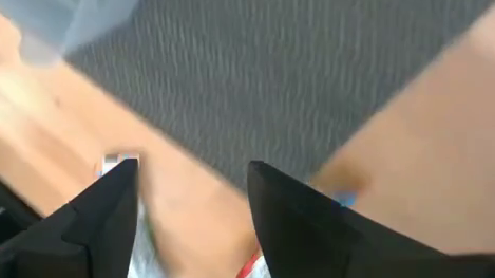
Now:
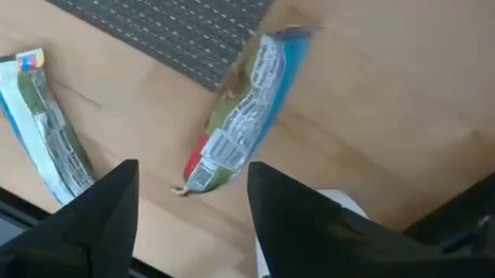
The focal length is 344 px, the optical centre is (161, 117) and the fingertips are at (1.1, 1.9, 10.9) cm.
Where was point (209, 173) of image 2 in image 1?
out of view
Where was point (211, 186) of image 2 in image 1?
out of view
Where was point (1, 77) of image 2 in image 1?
[103, 169]
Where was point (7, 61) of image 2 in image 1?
[111, 161]
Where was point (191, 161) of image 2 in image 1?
[245, 268]
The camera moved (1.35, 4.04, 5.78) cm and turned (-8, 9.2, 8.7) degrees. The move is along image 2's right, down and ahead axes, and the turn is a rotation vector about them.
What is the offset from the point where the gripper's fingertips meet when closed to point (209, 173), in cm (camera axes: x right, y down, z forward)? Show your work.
Same point in image 1: out of view, so can't triangulate
Depth ≈ 19.5 cm
Right of the camera = (x − centre x) × depth ÷ focal length = (209 − 161) × 19.5 ÷ 344 = 2.7 cm
Down from the camera = (y − centre y) × depth ÷ focal length = (173 − 117) × 19.5 ÷ 344 = 3.2 cm
From the fingertips = (right, down, depth) − fingertips = (2.7, 3.2, 19.5) − (1.1, 1.9, 10.9) = (1.6, 1.3, 8.6) cm
If I closed now, would that point be between the fingertips? no
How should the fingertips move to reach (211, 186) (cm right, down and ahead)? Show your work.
Same point in image 1: out of view, so can't triangulate
Depth ≈ 19.9 cm
Right of the camera = (x − centre x) × depth ÷ focal length = (211 − 161) × 19.9 ÷ 344 = 2.9 cm
Down from the camera = (y − centre y) × depth ÷ focal length = (186 − 117) × 19.9 ÷ 344 = 4.0 cm
From the fingertips = (right, down, depth) − fingertips = (2.9, 4.0, 19.9) − (1.1, 1.9, 10.9) = (1.8, 2.1, 9.0) cm
If I closed now, would that point be between the fingertips? no
